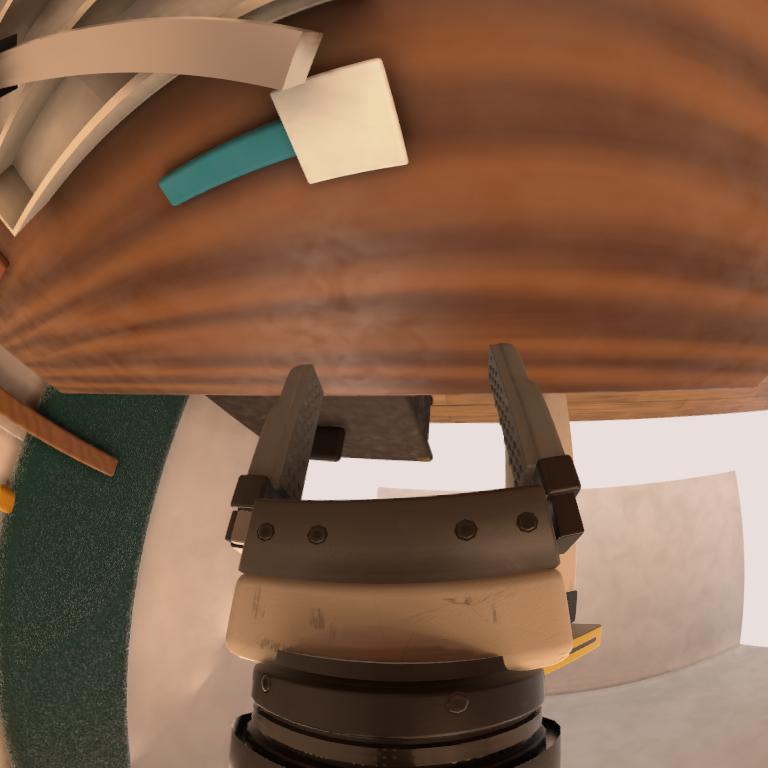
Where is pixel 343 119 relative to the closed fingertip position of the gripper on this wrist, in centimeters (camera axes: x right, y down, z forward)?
(-2.1, -8.8, -4.0)

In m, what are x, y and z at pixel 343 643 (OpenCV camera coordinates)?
(-0.007, 0.047, 0.046)

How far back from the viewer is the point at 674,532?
107.03 inches

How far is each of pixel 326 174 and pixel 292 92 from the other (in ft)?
0.123

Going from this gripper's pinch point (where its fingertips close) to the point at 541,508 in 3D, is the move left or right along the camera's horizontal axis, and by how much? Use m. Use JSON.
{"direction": "right", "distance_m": 0.026}

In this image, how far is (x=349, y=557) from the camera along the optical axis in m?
0.060

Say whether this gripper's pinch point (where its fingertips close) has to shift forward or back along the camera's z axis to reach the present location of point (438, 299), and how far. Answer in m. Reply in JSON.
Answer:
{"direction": "forward", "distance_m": 0.050}

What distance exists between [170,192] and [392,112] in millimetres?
113

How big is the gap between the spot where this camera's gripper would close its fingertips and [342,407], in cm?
89.9

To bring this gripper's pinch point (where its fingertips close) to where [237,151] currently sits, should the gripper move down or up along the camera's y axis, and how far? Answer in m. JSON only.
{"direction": "up", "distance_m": 0.091}

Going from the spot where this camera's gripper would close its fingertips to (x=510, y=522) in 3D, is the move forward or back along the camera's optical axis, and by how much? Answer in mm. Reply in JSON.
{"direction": "back", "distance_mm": 70}

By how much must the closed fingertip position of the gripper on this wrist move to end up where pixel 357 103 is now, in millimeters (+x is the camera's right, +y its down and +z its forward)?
(-16, -91, -46)

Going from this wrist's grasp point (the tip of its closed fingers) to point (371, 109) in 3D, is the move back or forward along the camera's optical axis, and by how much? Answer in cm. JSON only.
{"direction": "back", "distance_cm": 4.4}

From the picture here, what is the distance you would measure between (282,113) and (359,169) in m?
0.038

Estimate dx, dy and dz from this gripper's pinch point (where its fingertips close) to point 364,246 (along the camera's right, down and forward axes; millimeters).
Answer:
(-17, -63, 24)

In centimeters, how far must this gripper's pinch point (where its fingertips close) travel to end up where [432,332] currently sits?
8.4

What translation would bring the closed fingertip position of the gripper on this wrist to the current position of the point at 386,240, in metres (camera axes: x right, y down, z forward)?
(-0.006, -0.064, 0.020)

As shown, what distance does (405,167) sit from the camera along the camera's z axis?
0.376ft

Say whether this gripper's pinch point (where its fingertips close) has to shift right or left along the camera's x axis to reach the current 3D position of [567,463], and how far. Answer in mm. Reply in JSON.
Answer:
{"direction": "right", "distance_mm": 41}

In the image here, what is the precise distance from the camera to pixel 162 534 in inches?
39.71
